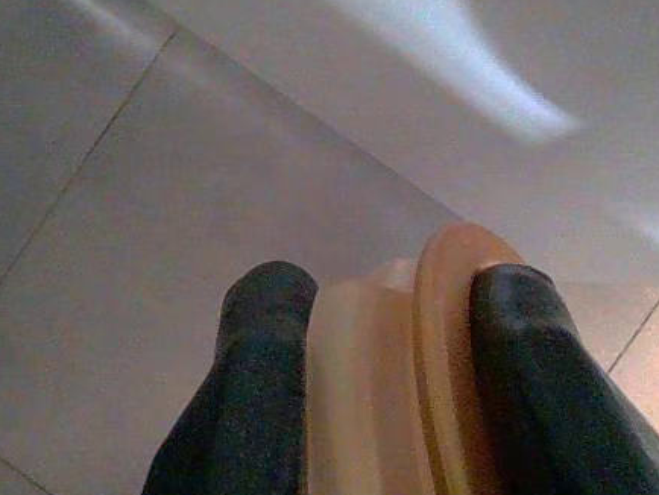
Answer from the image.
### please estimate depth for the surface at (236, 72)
Around 672 millimeters

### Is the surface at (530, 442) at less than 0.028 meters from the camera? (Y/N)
N

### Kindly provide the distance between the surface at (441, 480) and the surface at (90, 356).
Around 669 millimeters

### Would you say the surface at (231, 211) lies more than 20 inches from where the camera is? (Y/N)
Y

